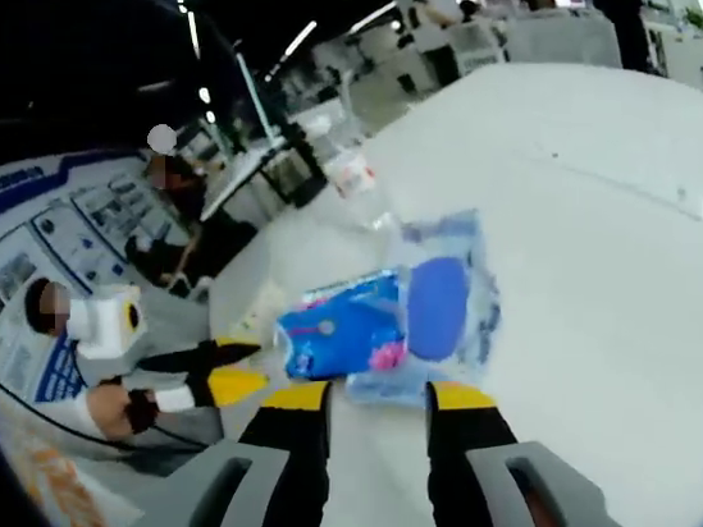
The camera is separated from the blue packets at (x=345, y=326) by 247 mm.
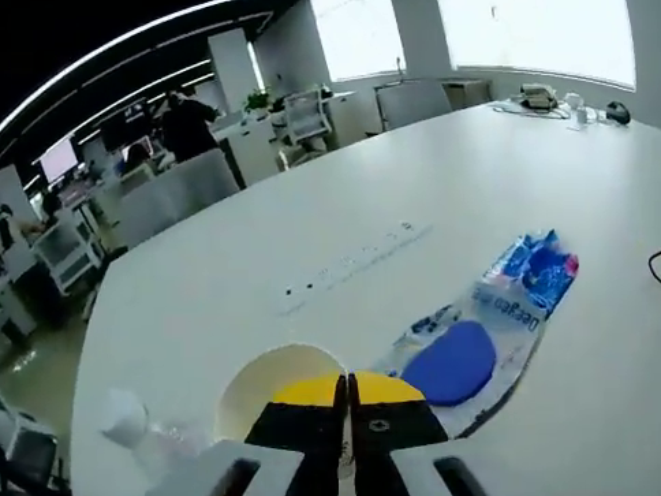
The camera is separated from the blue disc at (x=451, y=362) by 249 mm.
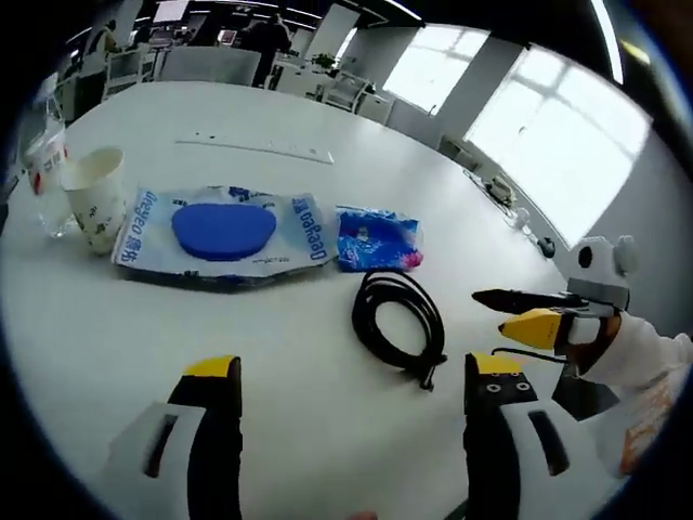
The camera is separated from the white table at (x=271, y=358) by 151 mm.
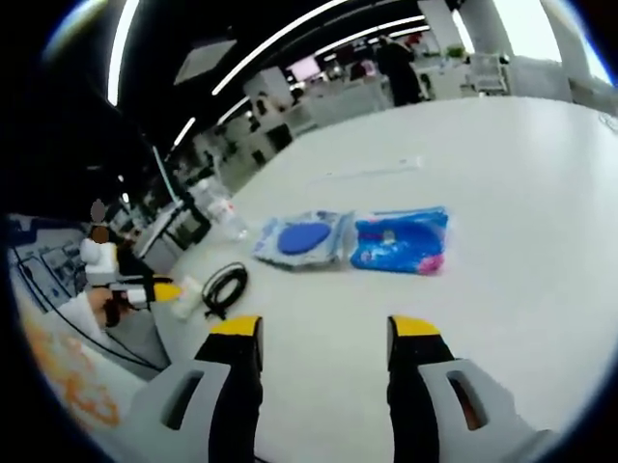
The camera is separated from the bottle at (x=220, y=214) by 445 mm.
